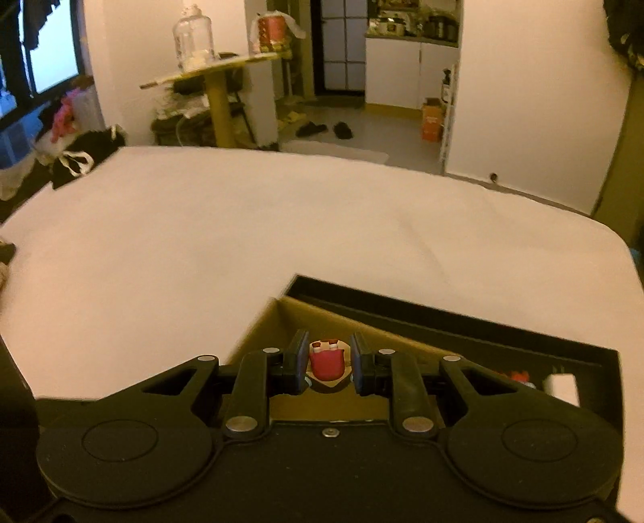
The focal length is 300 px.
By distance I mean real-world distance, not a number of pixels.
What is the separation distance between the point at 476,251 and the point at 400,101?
2.355 meters

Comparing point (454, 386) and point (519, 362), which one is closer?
point (454, 386)

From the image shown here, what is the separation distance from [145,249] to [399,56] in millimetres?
2446

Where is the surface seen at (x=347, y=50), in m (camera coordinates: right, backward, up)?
(0.180, -2.458, 2.189)

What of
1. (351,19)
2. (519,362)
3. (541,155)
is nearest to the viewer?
(519,362)

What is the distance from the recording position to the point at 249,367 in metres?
0.081

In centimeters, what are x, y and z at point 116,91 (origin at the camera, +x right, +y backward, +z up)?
(-109.7, -104.4, 89.8)

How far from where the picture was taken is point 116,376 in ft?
0.878

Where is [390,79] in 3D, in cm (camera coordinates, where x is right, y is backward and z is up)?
(50.7, -214.7, 158.6)

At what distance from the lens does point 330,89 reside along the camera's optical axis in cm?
285.9

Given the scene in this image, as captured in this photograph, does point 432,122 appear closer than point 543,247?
No

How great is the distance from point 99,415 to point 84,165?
1147mm

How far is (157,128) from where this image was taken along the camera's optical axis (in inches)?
50.05

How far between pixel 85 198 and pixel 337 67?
2878 mm

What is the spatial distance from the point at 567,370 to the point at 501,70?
1310 millimetres

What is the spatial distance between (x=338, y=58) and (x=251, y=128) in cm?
174.3

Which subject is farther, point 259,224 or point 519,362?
point 259,224

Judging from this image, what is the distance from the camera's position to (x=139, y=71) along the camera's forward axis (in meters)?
1.105

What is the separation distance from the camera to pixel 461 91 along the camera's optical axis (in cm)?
110.9

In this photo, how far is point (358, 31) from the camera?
89.55 inches

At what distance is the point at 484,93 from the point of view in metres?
1.067

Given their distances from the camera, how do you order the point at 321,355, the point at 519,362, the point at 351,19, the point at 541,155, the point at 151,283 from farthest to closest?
the point at 351,19, the point at 541,155, the point at 151,283, the point at 519,362, the point at 321,355

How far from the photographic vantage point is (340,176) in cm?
57.7
